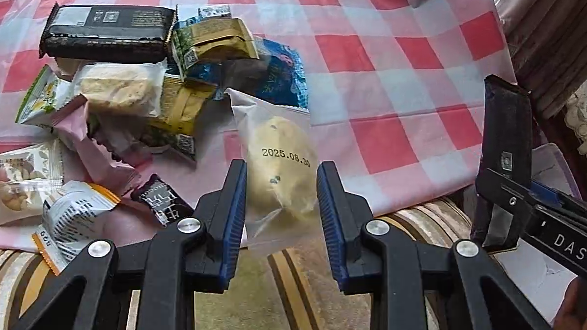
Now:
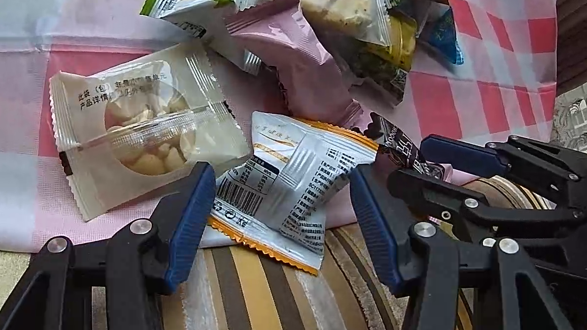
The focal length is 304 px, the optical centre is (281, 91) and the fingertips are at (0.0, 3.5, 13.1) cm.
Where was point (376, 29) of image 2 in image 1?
[147, 105]
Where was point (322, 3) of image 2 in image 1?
[107, 96]
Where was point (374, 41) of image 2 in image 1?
[148, 115]
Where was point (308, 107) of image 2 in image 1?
[91, 174]
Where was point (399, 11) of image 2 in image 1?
[197, 81]
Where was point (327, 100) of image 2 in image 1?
[98, 168]
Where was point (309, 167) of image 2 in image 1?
[63, 207]
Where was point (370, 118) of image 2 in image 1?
[148, 179]
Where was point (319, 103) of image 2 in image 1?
[94, 171]
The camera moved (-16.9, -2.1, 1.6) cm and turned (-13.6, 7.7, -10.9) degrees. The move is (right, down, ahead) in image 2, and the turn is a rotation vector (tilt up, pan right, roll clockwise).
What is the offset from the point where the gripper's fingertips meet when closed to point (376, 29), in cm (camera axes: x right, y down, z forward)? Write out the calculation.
In image 1: (147, 105)
Lens distortion: small
Without the rotation = (147, 105) rotated by (13.6, -7.7, 10.9) degrees = (97, -2)
Disparity in x = 97 − 376 = -279 px
Pixels from centre = 97 − 281 = -184 px
Depth = (focal length × move right − pixels from centre × move ahead) ÷ disparity = (304 × (-16.9) − (-184) × 1.6) ÷ (-279) = (-5137.6 − (-294.4)) ÷ (-279) = -4843.2 ÷ (-279) = 17.4 cm
Right of the camera ≈ 5.7 cm
Down from the camera ≈ -3.7 cm
From the fingertips = (right, down, depth) − fingertips = (5.7, -3.7, 17.4) − (0.0, 3.5, 13.1) = (5.7, -7.2, 4.3) cm
Between the fingers? no
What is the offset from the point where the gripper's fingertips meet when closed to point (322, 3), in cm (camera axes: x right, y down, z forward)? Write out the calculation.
In image 1: (107, 96)
Lens distortion: too large to triangulate
Depth ≈ 15.5 cm
Right of the camera ≈ 2.2 cm
Down from the camera ≈ -4.7 cm
From the fingertips = (right, down, depth) − fingertips = (2.2, -4.7, 15.5) − (0.0, 3.5, 13.1) = (2.2, -8.2, 2.4) cm
Between the fingers? no
